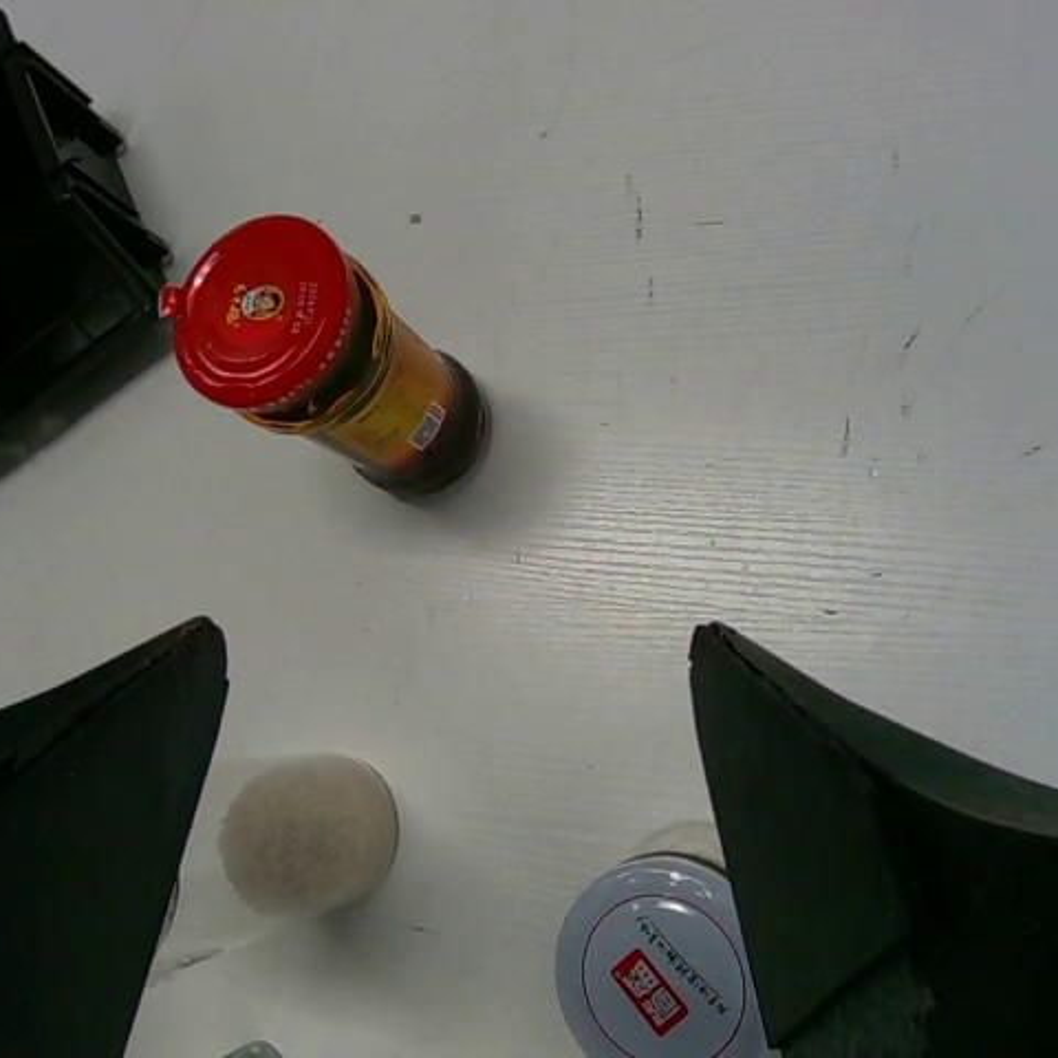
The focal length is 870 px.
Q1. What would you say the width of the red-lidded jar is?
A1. 58 millimetres

